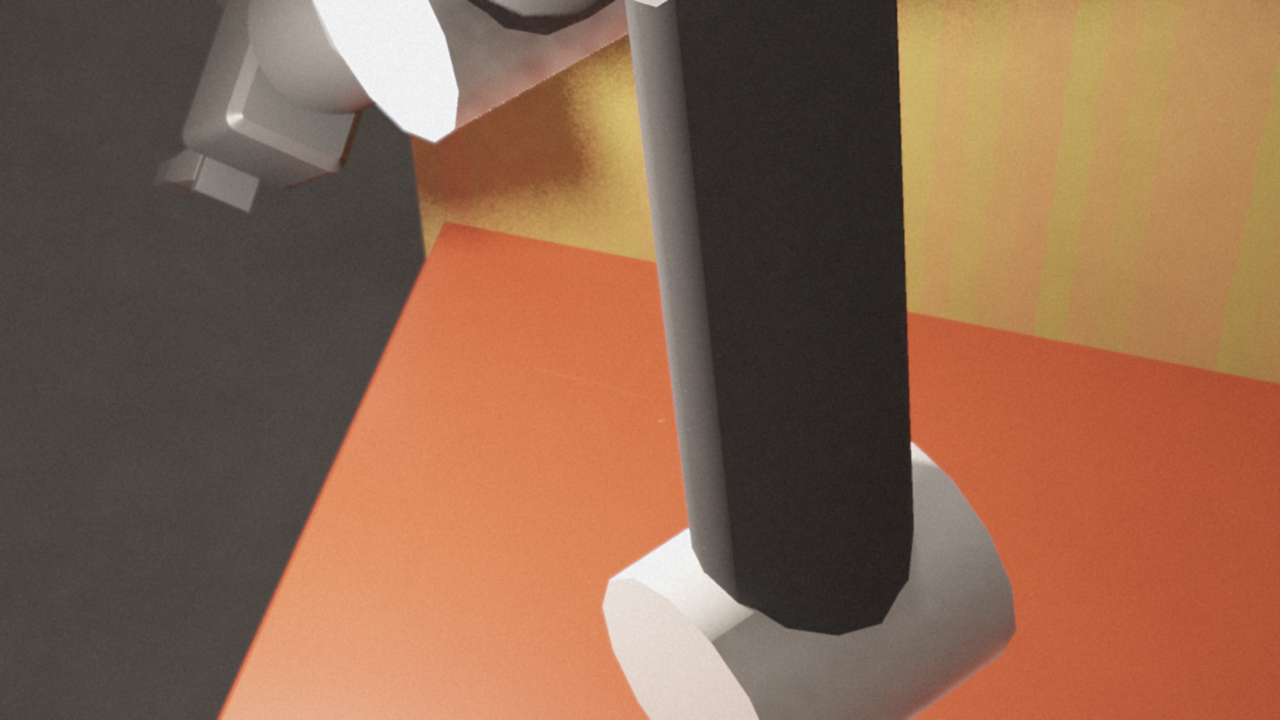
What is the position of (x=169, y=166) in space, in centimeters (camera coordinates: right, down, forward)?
(-17.9, -7.3, 102.7)

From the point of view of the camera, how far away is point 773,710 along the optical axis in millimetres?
776

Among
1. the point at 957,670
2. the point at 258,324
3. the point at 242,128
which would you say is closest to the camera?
the point at 957,670

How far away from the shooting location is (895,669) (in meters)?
0.795

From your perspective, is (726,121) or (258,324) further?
(258,324)

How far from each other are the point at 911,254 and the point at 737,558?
0.373 m

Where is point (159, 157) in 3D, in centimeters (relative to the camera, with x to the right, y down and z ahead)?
(-38.6, -16.3, 217.4)

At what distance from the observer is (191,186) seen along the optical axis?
100.1 cm

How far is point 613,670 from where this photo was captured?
1.032 meters

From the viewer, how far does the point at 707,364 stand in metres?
0.716

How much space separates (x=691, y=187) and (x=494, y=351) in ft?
1.553

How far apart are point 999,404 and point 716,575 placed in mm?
352

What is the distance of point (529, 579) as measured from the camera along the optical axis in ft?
3.478

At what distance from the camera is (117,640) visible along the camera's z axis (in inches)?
73.75

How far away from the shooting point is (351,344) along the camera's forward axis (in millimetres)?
2041

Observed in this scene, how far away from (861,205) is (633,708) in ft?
1.276

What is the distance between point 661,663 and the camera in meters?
0.817

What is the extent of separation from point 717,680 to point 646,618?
1.35 inches

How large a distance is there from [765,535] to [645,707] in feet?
0.381

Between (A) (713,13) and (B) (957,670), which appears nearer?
(A) (713,13)

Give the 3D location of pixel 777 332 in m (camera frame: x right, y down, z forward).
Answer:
(0.035, -0.007, 0.697)

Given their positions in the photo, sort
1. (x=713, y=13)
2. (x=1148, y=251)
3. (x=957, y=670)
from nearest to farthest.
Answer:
(x=713, y=13), (x=957, y=670), (x=1148, y=251)

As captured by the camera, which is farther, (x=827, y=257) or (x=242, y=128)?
(x=242, y=128)
